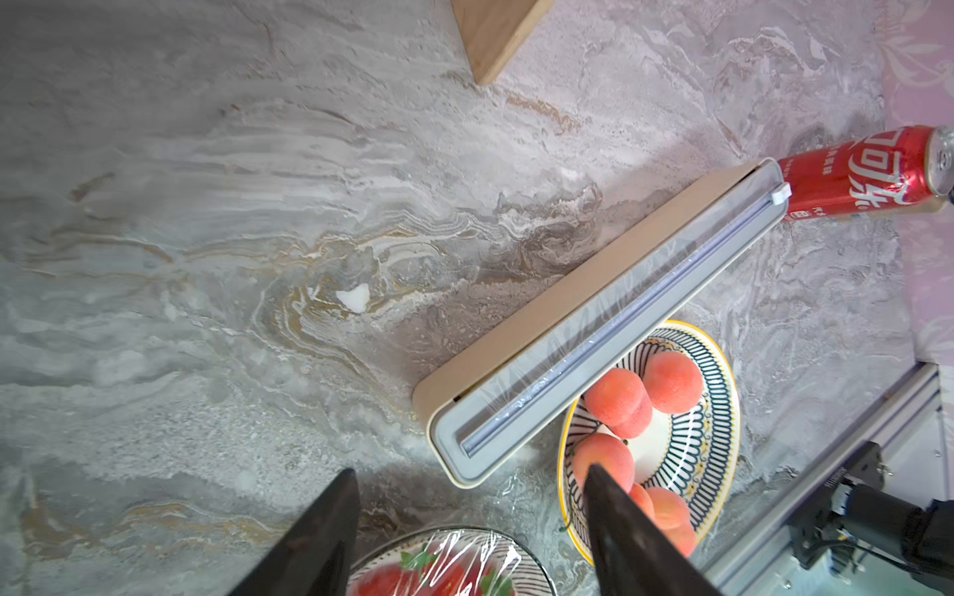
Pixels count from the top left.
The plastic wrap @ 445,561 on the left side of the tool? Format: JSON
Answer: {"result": true}
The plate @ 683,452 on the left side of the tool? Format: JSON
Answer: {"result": false}
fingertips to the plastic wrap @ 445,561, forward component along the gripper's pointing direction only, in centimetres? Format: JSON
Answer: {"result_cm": 6.1}
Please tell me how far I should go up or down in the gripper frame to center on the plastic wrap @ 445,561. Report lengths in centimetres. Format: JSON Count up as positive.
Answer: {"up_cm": -16.4}
